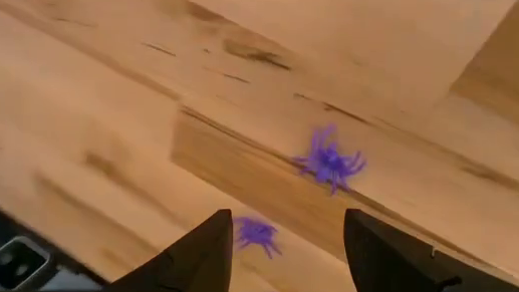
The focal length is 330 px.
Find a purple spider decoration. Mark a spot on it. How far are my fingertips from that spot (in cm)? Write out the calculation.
Where the fingertips would meet: pixel (294, 221), depth: about 10.9 cm
Purple spider decoration: pixel (332, 167), depth: about 14.8 cm
Forward = object depth - fingertip depth = 14.8 - 10.9 = 3.9 cm
Right of the fingertips: about 2.1 cm
Down from the fingertips: about -1.8 cm
Straight-line distance = sqrt(forward^2 + right^2 + down^2) = sqrt(3.9^2 + 2.1^2 + (-1.8)^2) = 4.8 cm
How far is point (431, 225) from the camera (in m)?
0.142
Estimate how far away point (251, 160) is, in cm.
16.6
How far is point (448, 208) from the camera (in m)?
0.135
